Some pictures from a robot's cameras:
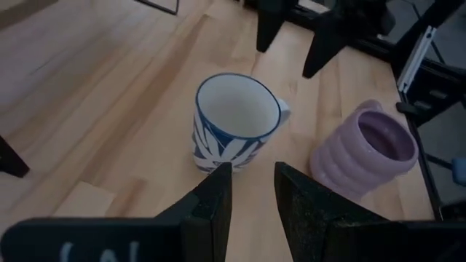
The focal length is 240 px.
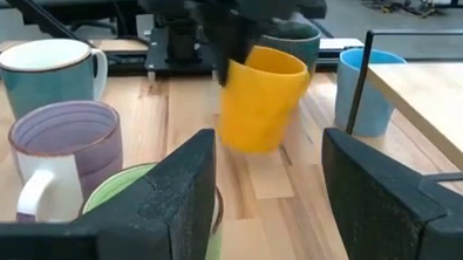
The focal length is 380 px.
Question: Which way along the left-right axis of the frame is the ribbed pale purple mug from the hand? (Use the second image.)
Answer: left

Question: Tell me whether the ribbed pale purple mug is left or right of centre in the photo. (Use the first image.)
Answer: right

